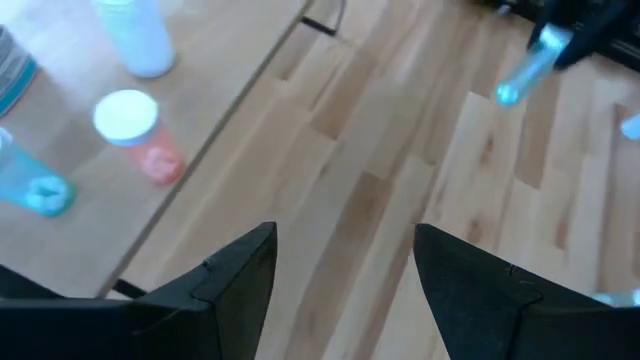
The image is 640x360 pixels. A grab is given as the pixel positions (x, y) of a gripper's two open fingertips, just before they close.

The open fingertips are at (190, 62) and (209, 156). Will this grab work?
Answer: No

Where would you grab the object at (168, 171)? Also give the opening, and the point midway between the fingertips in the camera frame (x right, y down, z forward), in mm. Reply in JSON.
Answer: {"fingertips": [[105, 170], [189, 123]], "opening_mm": 49, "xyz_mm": [-93, -20, 173]}

